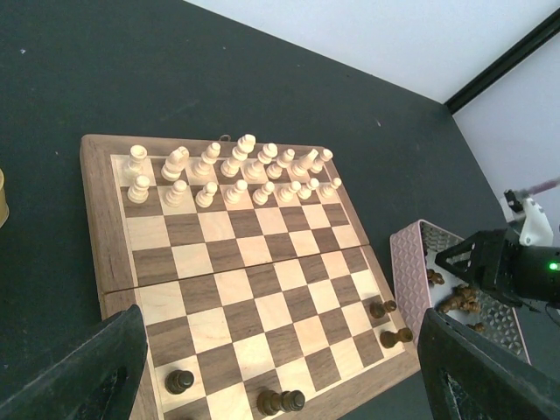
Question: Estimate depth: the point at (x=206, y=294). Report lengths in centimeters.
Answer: Looks like 27.9 cm.

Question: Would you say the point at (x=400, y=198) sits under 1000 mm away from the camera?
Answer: Yes

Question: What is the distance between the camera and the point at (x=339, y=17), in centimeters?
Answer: The depth is 60.6 cm.

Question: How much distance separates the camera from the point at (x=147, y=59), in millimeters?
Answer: Around 407 mm.

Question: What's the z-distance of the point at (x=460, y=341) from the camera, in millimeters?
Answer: I'd estimate 73 mm.

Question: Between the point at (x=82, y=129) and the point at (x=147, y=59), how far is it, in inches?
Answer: It comes to 5.5 in.

